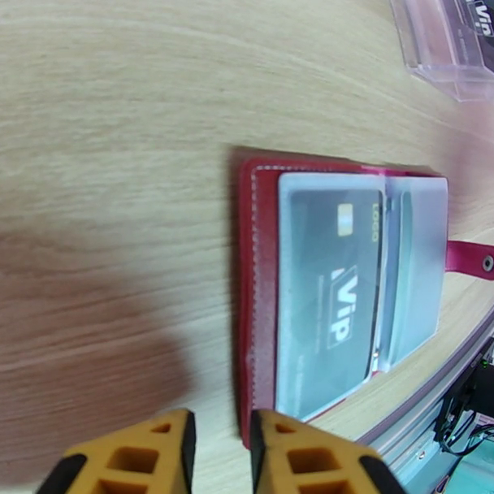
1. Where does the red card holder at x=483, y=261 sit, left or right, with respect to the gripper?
Right
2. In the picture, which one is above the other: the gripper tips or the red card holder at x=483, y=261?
The red card holder at x=483, y=261
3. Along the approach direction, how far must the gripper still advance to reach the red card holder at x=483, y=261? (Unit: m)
0.074 metres
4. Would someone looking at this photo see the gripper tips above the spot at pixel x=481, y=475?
Yes
